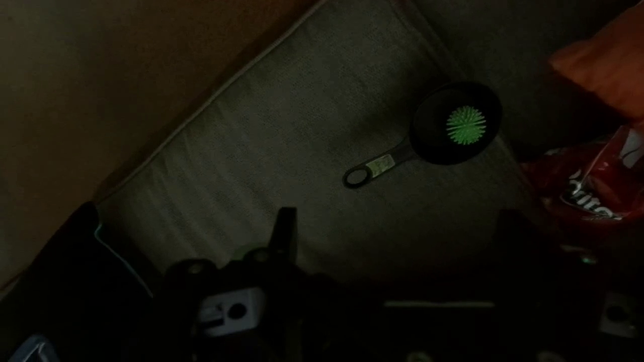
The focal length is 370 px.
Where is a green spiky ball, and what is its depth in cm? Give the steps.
Position in the image: (466, 125)
Edge pixels: (446, 125), (486, 125)
Apparent size = 486 − 446 = 40 px
Physical size ≈ 3.8 cm
Depth = focal length × physical size / apparent size = 370 × 3.8 / 40 = 35.1 cm
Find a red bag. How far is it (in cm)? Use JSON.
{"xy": [585, 179], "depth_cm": 35.4}
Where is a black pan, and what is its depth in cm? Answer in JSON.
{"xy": [427, 128], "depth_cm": 39.3}
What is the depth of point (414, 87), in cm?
38.3
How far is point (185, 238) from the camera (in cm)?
49.4
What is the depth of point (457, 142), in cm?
38.1
